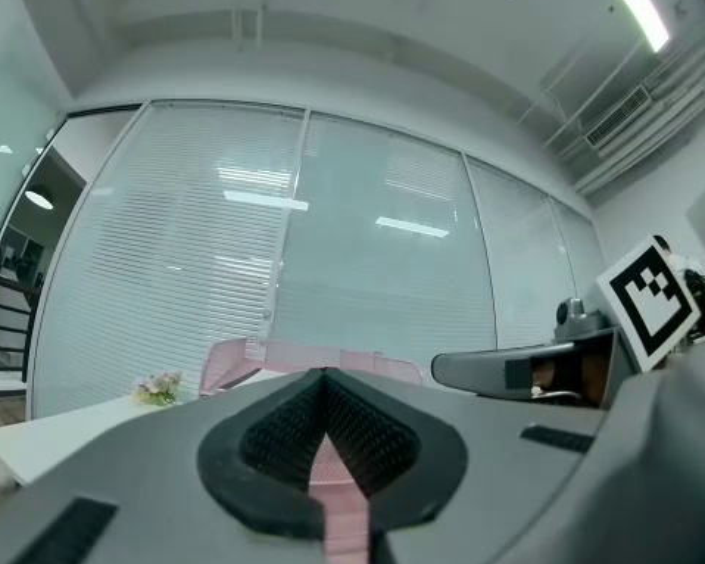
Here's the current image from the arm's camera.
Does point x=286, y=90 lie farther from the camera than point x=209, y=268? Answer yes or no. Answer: yes
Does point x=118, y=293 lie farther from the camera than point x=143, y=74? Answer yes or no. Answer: no
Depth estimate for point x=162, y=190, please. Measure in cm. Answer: 74
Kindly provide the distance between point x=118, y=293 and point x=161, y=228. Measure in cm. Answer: 33
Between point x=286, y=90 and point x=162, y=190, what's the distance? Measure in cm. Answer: 100
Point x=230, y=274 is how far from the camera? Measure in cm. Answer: 77
